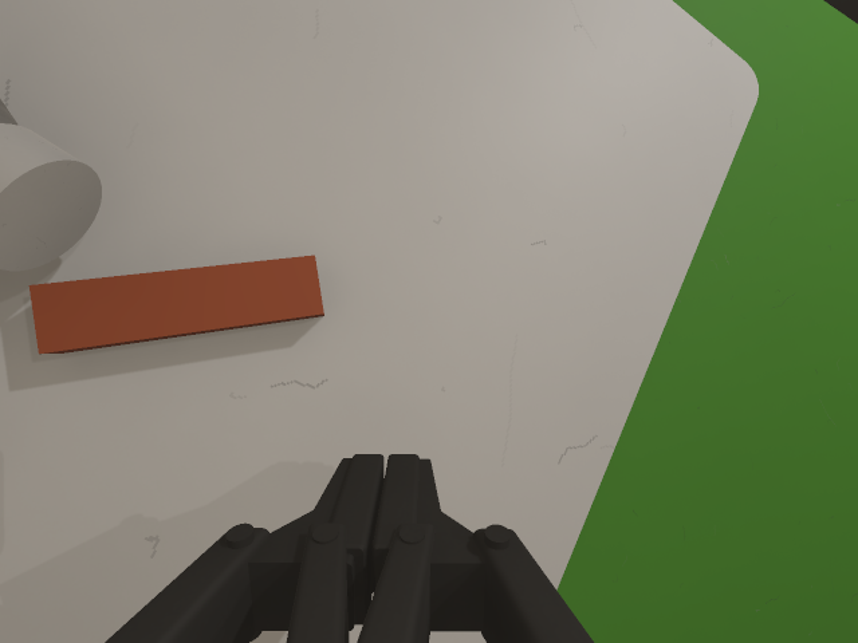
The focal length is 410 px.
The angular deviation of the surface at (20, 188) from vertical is 0°.
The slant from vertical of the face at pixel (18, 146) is 48°.
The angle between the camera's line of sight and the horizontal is 76°.
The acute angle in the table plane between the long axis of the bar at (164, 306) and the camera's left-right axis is 9°.
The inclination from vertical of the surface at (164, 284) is 90°.
